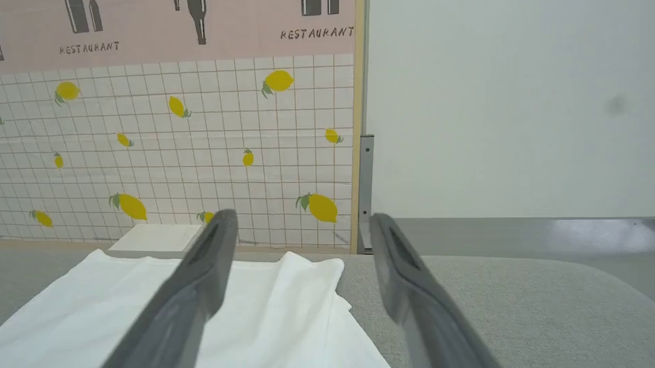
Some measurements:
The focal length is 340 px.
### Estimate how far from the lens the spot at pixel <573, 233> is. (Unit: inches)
That's 47.2 inches.

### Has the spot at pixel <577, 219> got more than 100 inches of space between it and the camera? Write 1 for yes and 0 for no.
0

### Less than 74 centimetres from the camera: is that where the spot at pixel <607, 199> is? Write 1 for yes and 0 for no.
0

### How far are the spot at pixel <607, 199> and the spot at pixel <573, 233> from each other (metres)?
About 0.156 metres, straight-line.

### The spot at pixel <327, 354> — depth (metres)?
That's 0.294 metres.

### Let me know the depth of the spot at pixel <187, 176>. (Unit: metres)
It's about 0.939 metres away.

